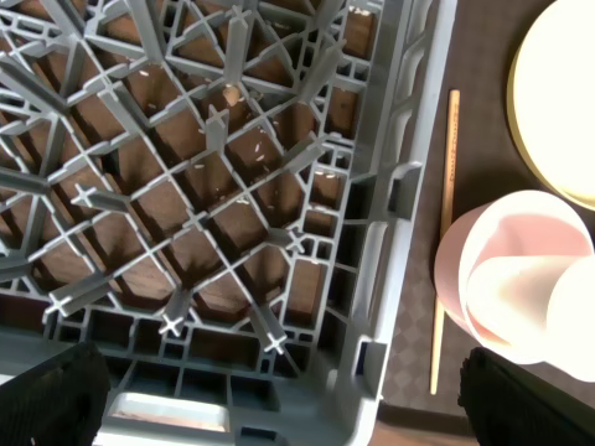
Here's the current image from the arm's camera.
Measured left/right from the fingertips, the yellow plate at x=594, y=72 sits 26cm to the right.
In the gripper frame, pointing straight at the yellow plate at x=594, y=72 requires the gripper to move up.
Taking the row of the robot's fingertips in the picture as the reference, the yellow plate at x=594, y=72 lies above it.
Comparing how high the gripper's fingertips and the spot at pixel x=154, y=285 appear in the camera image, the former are lower.
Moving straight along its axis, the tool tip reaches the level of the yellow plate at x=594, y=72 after 29cm.
